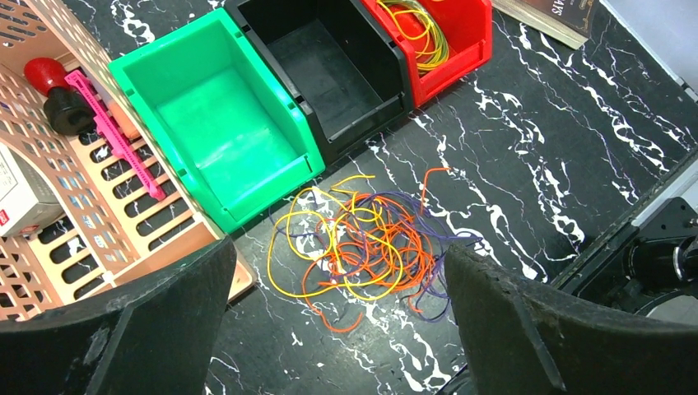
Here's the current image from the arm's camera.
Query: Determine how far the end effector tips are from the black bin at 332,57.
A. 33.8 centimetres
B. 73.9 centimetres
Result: A
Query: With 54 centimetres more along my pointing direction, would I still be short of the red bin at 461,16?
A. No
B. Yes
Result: A
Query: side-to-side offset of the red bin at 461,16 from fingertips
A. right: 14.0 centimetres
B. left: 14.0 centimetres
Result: A
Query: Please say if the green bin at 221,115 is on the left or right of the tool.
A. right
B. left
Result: B
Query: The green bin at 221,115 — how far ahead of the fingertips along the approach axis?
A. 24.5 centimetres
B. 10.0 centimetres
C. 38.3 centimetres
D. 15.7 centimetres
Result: A
